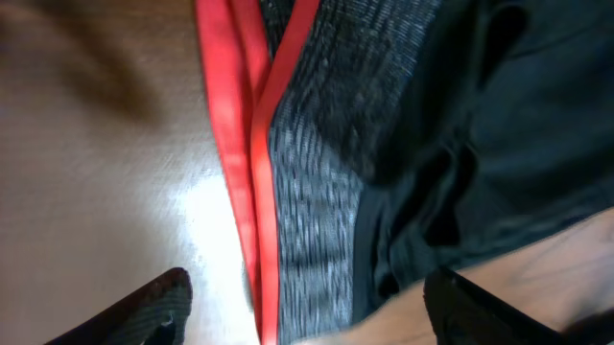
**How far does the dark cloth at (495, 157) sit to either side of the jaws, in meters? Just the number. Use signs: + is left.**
-0.124

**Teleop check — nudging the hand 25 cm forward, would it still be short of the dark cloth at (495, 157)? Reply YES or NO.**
NO

